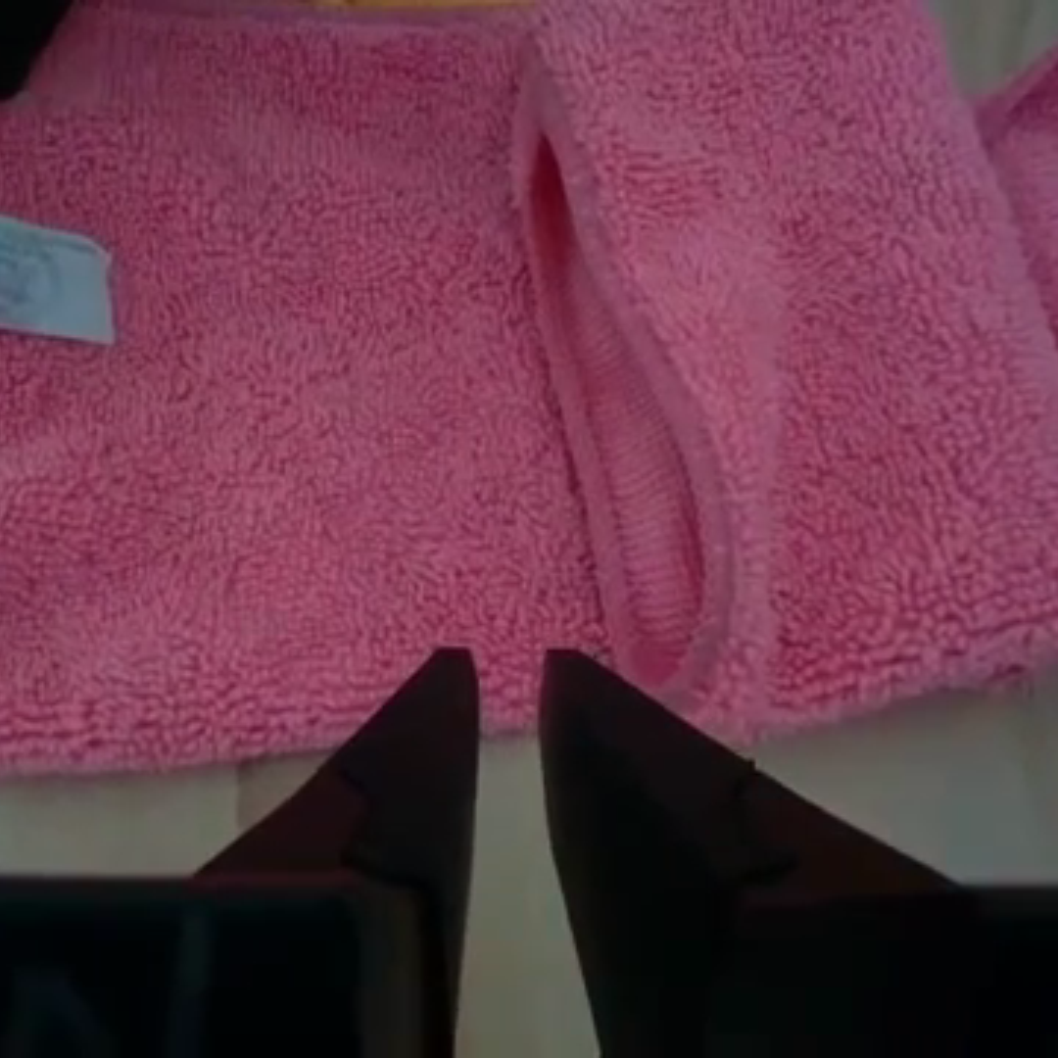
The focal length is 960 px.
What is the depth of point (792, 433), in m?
0.147
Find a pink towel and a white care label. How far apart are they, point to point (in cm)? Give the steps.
Pink towel: pixel (568, 368), depth ≈ 17.0 cm
White care label: pixel (7, 274), depth ≈ 16.8 cm
Offset in the image plane ≈ 10.1 cm
Depth offset = 17.0 - 16.8 = 0.2 cm
Distance = √(offset in the image plane² + depth offset²) = √(10.1² + 0.2²) = 10.1 cm
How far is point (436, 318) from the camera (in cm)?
18.2
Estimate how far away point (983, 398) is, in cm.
14.1
